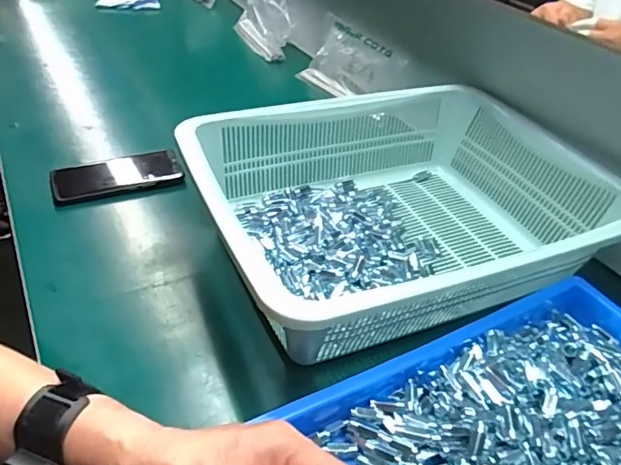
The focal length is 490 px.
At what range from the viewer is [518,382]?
0.427 meters

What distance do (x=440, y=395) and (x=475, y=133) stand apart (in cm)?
40.2

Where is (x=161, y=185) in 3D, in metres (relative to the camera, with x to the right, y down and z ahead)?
(-0.196, -0.063, 0.641)

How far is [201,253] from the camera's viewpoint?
544mm

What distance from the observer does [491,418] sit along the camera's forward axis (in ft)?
1.307

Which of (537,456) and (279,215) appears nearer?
(537,456)

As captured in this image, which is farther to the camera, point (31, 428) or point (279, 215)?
point (279, 215)

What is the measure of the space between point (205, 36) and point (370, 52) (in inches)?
22.62

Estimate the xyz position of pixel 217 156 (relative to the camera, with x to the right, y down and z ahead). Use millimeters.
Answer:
(-111, -90, 582)

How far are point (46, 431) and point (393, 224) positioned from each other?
434mm

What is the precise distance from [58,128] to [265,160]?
365 millimetres

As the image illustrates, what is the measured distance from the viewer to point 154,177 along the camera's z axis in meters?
0.641

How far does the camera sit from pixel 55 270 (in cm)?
50.6

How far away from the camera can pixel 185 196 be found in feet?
2.141

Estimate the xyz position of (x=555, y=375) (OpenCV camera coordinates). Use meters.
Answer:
(0.208, 0.122, 0.433)

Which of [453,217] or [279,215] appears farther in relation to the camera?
[453,217]

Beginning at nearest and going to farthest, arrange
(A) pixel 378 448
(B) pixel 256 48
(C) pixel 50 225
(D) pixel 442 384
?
(A) pixel 378 448 → (D) pixel 442 384 → (C) pixel 50 225 → (B) pixel 256 48

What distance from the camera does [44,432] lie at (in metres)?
0.292

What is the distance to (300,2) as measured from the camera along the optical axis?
1.321 m

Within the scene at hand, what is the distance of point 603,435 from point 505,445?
71mm

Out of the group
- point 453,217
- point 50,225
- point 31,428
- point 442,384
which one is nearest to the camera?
point 31,428

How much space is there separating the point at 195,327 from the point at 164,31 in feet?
3.308

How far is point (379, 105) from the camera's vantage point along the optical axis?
646 millimetres
